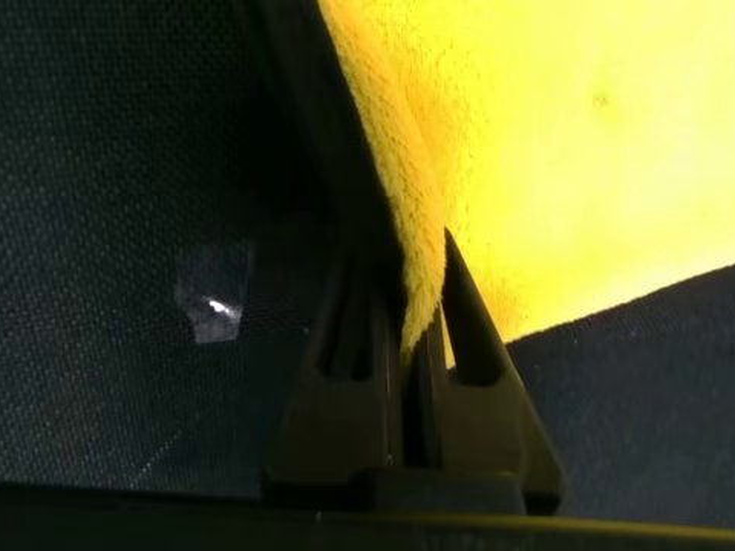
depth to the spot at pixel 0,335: 10.0 cm
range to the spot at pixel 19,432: 10.8 cm
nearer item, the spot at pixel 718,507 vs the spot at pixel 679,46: the spot at pixel 679,46
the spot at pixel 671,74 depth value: 14.6 cm
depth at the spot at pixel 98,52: 9.2 cm
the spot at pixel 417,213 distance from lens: 9.8 cm
